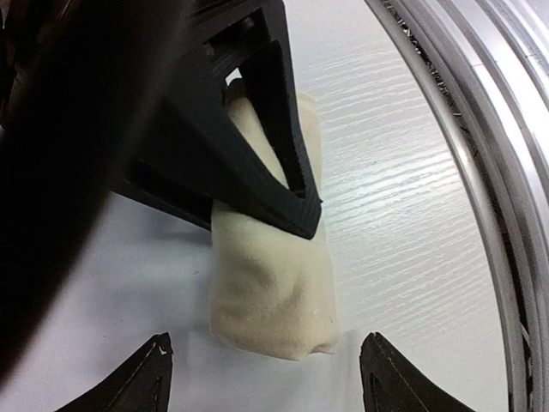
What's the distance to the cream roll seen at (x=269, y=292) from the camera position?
About 8 cm.
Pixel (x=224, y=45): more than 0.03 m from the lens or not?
Yes.
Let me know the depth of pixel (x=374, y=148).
About 12 cm.
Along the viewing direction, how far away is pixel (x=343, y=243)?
About 12 cm.
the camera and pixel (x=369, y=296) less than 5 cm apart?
No.
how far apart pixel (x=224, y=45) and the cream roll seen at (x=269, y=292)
About 7 cm.
